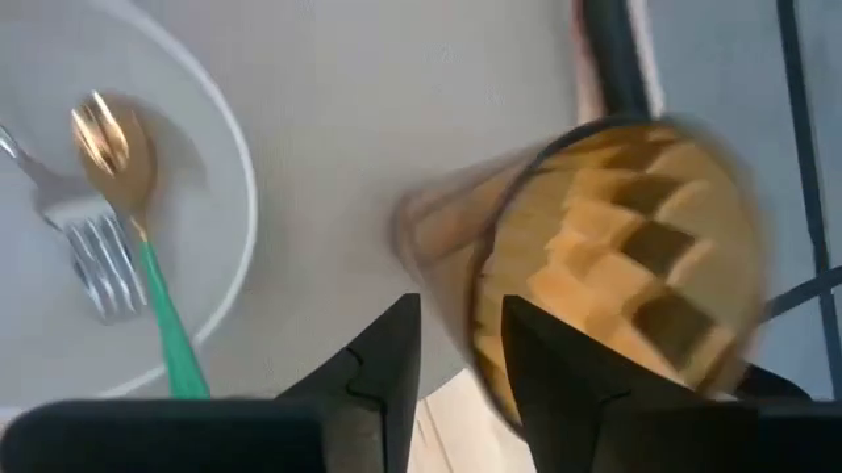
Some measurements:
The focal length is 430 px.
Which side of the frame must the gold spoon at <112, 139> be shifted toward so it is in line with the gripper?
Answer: right
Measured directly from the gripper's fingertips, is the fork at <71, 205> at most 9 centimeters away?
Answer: No
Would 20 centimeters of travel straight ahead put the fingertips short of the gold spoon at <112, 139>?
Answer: No
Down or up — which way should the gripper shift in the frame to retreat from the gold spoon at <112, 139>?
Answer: down
